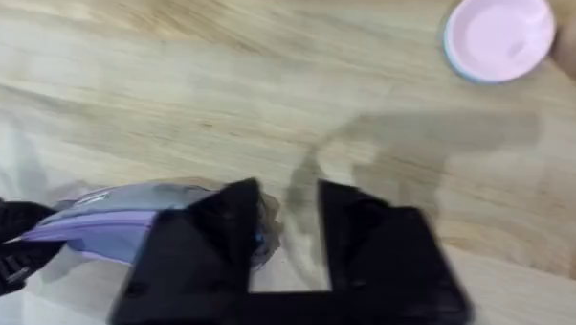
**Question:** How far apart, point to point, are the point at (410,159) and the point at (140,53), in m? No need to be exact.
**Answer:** About 0.30 m.

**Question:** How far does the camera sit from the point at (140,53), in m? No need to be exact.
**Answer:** About 0.38 m.

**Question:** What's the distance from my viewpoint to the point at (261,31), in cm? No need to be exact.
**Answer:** About 35 cm.

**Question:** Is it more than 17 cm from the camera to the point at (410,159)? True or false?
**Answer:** True.

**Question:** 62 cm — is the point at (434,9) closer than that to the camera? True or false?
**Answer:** True.

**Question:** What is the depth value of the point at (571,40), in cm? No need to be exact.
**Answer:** About 27 cm.

